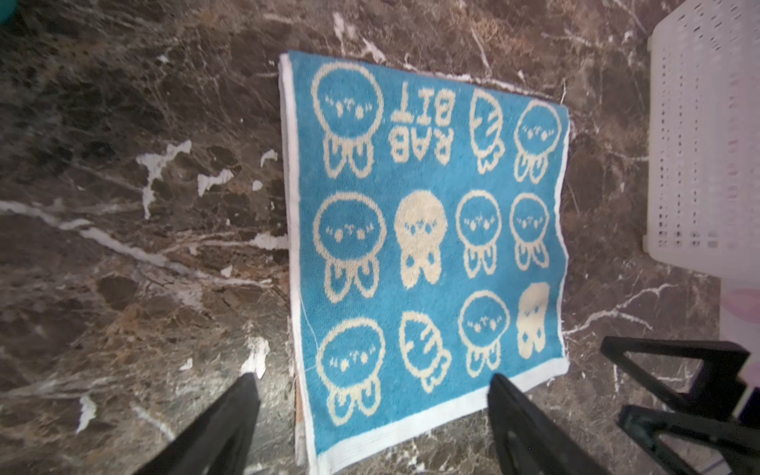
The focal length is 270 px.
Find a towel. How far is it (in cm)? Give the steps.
Location: (424, 254)
Endpoints: (422, 76), (439, 424)
Span in the image = √((439 - 422)² + (424 - 76)²) = 348 px
Physical span ≈ 25.6 cm
Depth = focal length × physical span / span in the image = 270 × 25.6 / 348 = 19.9 cm
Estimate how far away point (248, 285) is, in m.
0.165
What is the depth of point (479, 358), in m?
0.227
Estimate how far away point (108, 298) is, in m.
0.138
